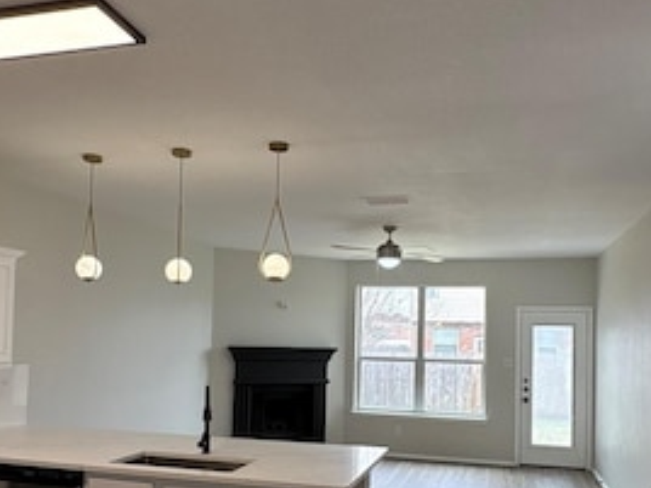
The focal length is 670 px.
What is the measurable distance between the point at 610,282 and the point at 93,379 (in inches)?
205

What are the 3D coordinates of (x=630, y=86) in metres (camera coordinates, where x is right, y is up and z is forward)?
(1.24, 0.62, 2.84)

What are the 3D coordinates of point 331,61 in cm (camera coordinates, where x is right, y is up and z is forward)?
(2, 68, 268)

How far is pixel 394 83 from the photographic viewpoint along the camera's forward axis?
2.88 m

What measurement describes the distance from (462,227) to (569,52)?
3.71 meters

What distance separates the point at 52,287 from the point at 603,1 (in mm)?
4461

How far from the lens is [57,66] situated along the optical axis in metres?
2.85

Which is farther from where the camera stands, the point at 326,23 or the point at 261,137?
the point at 261,137

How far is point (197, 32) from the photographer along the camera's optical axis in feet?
8.12

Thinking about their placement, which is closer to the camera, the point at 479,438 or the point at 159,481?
the point at 159,481

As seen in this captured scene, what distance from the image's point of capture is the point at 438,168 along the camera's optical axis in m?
4.20

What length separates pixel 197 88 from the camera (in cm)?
301

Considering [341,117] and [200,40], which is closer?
[200,40]

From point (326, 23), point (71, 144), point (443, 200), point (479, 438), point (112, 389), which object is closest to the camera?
point (326, 23)

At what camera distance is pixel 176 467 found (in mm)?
3463

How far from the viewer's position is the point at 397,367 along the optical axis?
8.70 meters

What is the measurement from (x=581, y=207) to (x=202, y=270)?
14.1 feet

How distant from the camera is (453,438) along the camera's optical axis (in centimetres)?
824

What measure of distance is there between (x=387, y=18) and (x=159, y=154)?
7.07ft

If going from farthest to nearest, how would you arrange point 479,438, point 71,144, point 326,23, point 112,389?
1. point 479,438
2. point 112,389
3. point 71,144
4. point 326,23

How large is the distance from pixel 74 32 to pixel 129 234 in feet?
13.4

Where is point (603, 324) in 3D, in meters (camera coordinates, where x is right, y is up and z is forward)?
(3.11, -0.92, 7.45)

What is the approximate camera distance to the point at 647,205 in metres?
5.12
